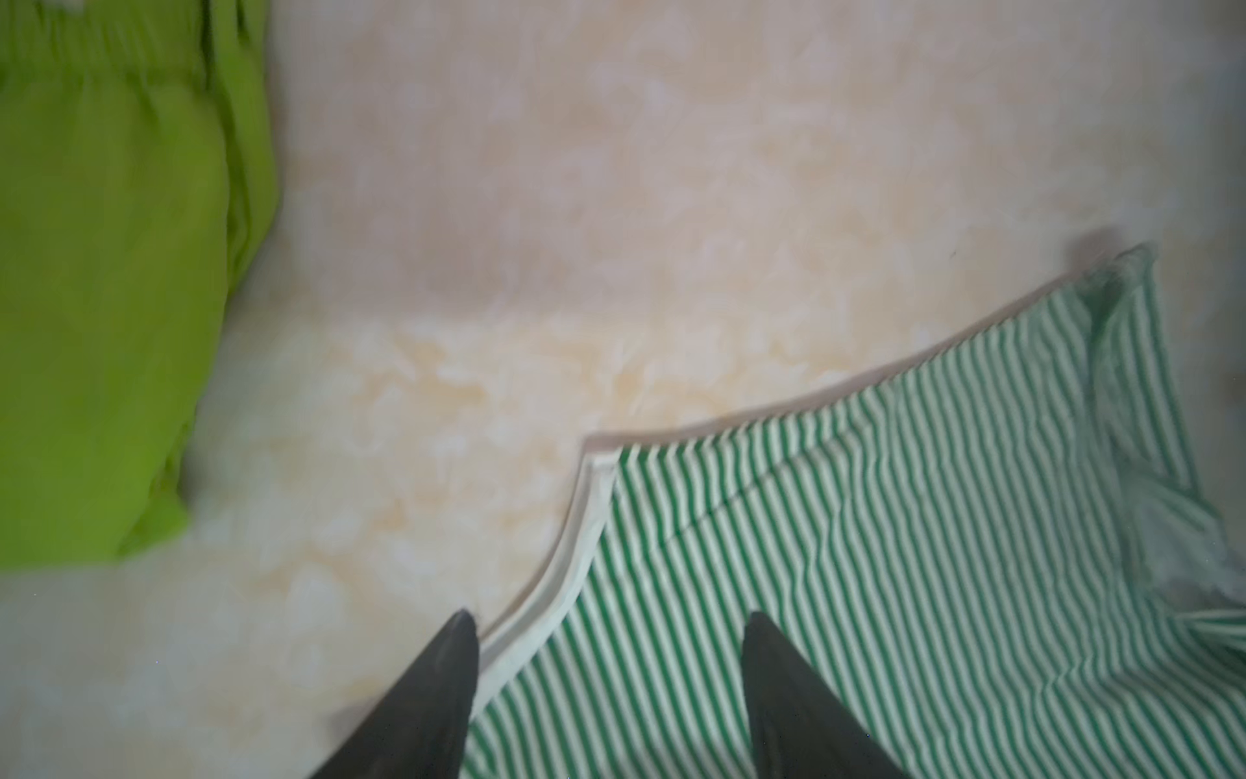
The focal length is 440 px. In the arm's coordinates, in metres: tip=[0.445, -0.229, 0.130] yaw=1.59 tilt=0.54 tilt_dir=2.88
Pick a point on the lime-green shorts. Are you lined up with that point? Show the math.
Lime-green shorts: pixel (136, 139)
Where the gripper would land: (566, 513)
Offset right in the image ≈ -0.153 m
Offset up in the image ≈ 0.136 m
Image right, in the arm's axes = (cos(yaw), sin(yaw)) = (cos(1.59), sin(1.59)) = (-0.019, 1.000)
Image up, in the arm's axes = (-sin(yaw), cos(yaw)) = (-1.000, -0.019)
Move = offset right × image right + offset up × image up = -0.153 × (-0.019, 1.000) + 0.136 × (-1.000, -0.019) = (-0.133, -0.156) m
Goal = tip + move = (0.445, -0.229) + (-0.133, -0.156) = (0.312, -0.385) m
Length of the move = √((-0.133)² + (-0.156)²) = 0.205 m
Lined up (within 0.02 m)? 0.205 ≥ 0.02, so no
